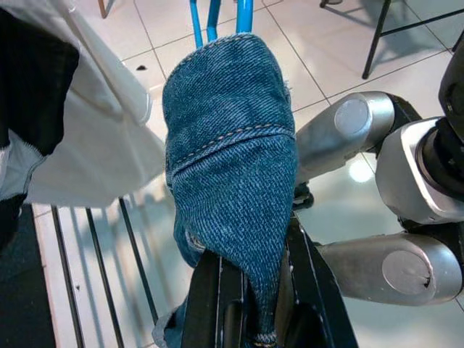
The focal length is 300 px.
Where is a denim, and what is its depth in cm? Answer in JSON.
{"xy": [230, 148], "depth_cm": 8.3}
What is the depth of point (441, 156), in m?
0.287
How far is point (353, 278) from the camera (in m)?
0.406
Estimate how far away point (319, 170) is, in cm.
52.2
